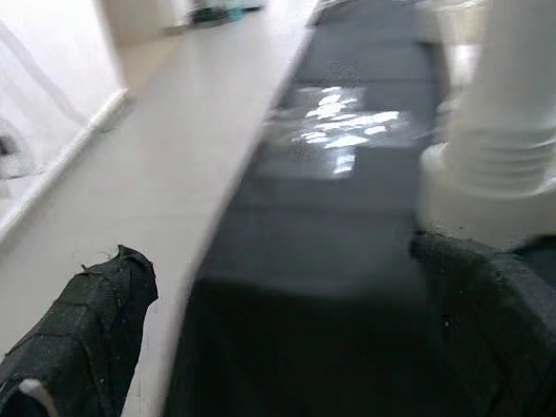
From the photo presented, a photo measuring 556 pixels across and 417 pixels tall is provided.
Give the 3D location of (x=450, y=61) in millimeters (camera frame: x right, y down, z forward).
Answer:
(142, -121, 353)

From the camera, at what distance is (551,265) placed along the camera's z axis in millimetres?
185

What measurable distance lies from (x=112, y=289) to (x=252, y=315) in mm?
126

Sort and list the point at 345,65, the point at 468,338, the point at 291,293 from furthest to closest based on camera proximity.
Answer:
the point at 345,65
the point at 291,293
the point at 468,338

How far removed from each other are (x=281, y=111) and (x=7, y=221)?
1.27m

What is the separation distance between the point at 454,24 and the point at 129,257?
1.270 feet

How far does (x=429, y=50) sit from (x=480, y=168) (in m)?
0.28

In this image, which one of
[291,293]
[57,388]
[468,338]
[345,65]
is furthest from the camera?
[345,65]

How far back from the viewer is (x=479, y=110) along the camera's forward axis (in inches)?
7.18

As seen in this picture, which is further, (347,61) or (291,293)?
(347,61)

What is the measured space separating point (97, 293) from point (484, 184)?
17.0 cm

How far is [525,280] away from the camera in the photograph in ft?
0.24

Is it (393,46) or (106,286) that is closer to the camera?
(106,286)

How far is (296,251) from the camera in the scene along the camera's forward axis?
0.22 metres

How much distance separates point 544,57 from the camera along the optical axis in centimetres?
15.9

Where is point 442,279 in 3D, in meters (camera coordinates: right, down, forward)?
(0.035, 0.015, 0.092)

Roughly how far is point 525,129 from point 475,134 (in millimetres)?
19

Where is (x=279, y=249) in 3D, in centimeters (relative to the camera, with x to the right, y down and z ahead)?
(0.1, 2.2, 22.3)

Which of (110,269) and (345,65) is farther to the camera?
(345,65)

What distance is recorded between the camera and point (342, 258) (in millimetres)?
212

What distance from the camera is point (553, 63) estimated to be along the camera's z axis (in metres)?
0.16

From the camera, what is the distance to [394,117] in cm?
32.8

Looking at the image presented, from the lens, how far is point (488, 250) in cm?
8.5
